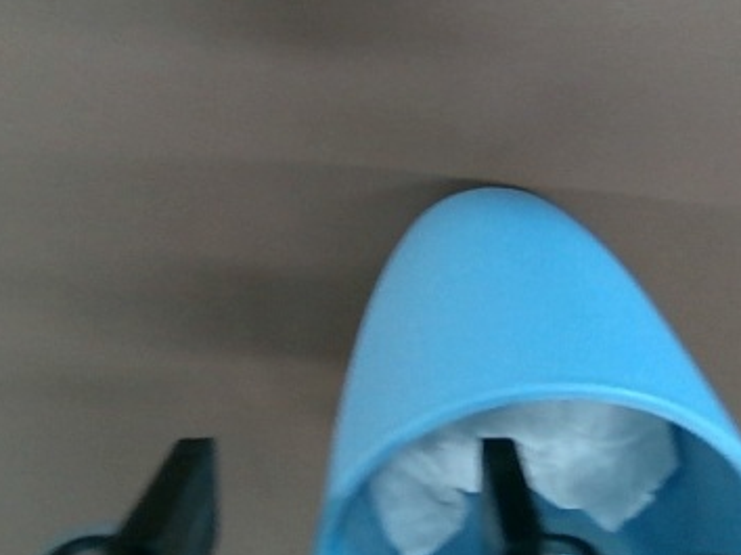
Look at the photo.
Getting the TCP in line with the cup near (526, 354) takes 3 cm to the right and 4 cm up.
